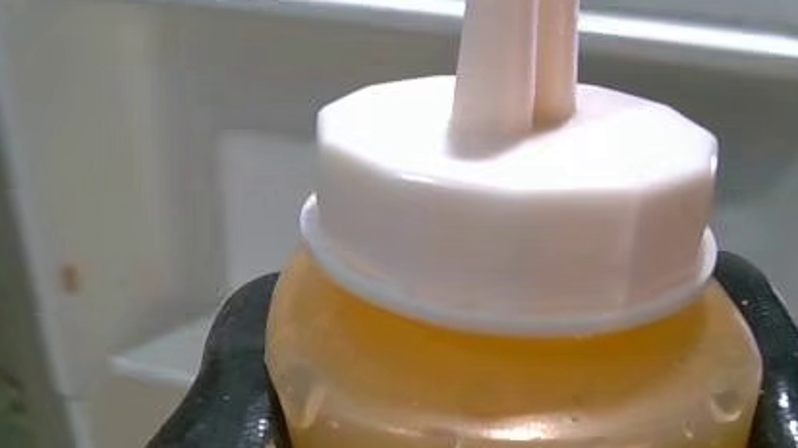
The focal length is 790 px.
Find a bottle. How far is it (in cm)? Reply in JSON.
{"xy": [513, 360], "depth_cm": 6.0}
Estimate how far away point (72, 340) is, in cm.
40.3
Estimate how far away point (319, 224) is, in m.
0.067
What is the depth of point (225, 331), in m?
0.075
